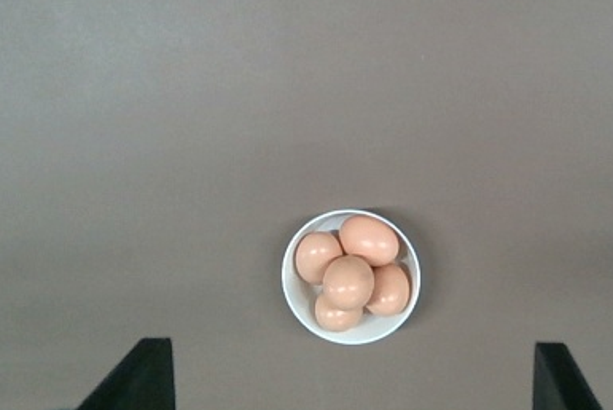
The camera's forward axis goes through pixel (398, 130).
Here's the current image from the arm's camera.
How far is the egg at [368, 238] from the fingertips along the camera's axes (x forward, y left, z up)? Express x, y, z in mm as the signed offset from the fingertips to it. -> (364, 15, -33)
